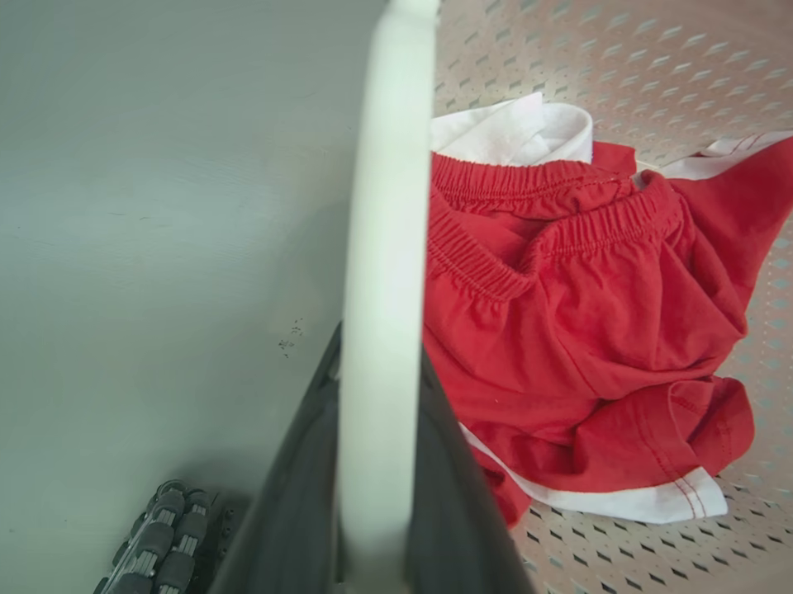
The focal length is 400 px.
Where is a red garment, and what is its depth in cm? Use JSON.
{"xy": [592, 271], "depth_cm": 17.6}
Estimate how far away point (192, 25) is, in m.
0.195
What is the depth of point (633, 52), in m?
0.150
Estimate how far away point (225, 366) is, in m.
0.208
